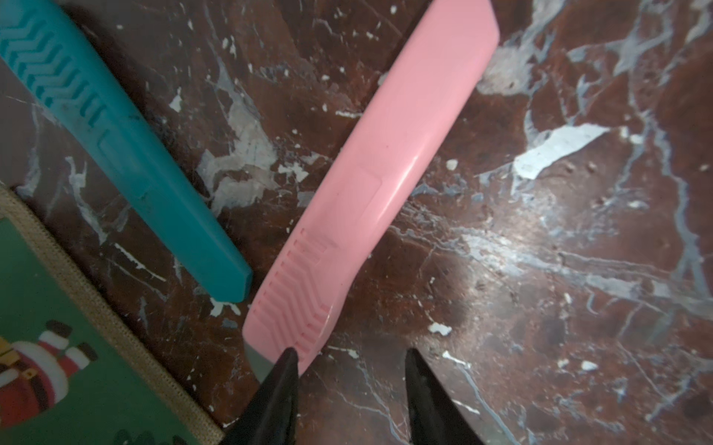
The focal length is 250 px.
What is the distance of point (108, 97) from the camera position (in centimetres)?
9.8

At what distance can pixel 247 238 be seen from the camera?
113 mm

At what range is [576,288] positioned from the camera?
90mm

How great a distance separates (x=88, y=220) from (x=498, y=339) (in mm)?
202

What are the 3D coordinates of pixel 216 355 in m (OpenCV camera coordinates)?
(-0.072, 0.066, 0.130)

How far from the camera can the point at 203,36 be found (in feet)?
0.318

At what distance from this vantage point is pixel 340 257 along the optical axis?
0.092m

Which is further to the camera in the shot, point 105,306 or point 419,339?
point 105,306

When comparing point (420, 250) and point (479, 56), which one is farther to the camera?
point (420, 250)

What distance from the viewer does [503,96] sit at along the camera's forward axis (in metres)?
0.083

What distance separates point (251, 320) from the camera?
10.2cm

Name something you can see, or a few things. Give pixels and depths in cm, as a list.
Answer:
- marble (539,270): 9.2 cm
- teal knife (116,154): 10.1 cm
- pink art knife (371,185): 8.6 cm

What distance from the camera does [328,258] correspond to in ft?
0.302

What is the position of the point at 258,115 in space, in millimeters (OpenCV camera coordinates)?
(-38, -40, 100)

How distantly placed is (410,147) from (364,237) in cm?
3.3

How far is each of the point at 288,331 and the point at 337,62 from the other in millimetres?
97

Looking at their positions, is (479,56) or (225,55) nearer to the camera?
(479,56)

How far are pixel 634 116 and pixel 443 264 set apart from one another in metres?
0.072
